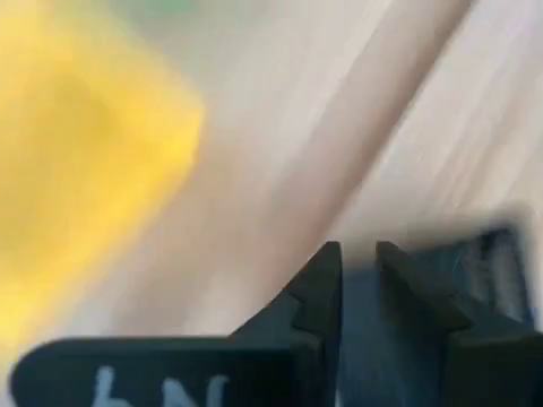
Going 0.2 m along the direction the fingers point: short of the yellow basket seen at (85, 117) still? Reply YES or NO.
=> NO
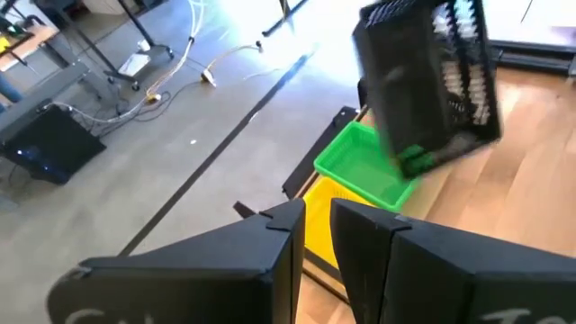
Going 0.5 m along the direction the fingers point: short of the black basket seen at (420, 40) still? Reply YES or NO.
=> NO
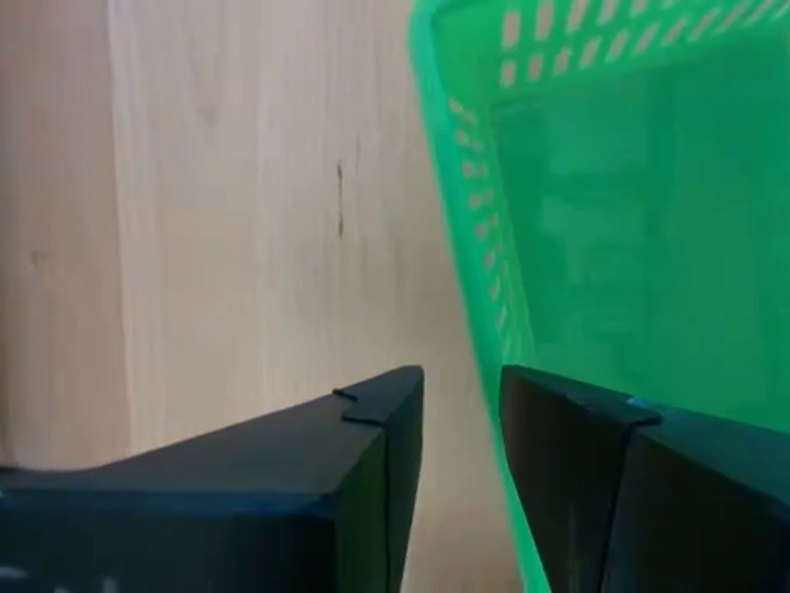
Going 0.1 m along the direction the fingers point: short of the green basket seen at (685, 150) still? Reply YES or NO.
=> NO
